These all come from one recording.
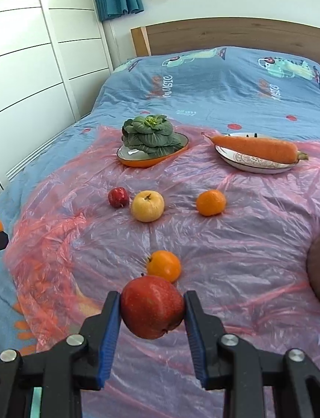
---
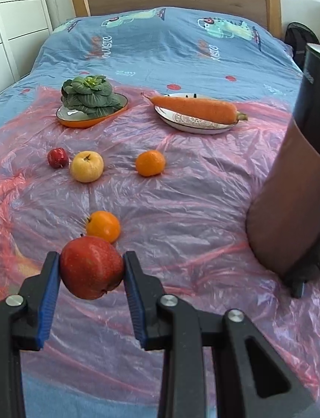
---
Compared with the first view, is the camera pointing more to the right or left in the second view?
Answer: right
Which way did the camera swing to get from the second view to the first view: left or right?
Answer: left
